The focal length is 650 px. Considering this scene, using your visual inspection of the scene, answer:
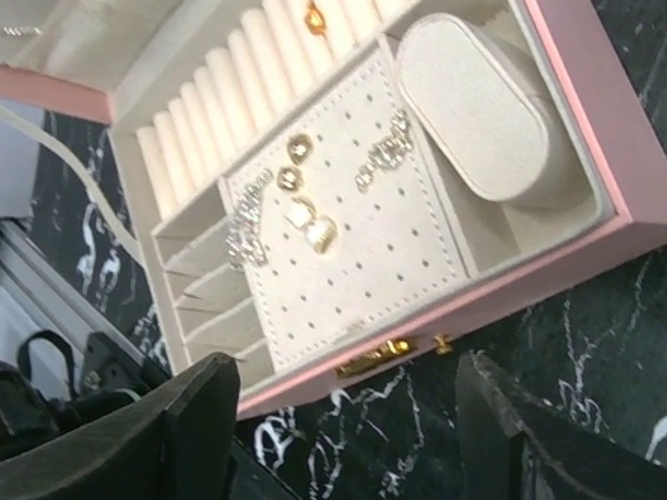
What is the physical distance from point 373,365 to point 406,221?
0.194ft

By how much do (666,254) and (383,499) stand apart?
192 millimetres

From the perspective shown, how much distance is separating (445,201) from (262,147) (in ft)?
0.340

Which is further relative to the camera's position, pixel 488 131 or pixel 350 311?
pixel 350 311

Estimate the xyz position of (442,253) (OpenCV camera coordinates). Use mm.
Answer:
(38, 1, 222)

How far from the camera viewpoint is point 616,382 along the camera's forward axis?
0.256 m

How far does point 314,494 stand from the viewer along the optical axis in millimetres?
376

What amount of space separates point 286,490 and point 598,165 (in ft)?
0.965

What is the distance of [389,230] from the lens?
0.783 ft

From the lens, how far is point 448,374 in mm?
312

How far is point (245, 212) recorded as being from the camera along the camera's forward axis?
29.6 centimetres

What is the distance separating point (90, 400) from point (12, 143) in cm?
32.5

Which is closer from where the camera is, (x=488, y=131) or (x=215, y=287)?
(x=488, y=131)

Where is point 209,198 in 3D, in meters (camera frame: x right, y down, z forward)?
(-0.058, -0.024, 0.318)

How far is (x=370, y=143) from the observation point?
0.247 meters

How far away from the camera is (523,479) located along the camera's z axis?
0.084 metres

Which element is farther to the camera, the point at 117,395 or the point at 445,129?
the point at 117,395

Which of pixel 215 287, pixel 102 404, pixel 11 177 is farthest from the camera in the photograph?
pixel 11 177

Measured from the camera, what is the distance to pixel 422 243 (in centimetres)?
22.8

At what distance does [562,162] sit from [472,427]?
99mm

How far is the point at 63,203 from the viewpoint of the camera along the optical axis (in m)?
0.590

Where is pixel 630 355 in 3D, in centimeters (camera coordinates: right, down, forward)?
(12.0, 4.2, 25.2)

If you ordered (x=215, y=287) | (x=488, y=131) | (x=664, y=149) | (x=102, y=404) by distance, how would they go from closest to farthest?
(x=488, y=131), (x=664, y=149), (x=215, y=287), (x=102, y=404)
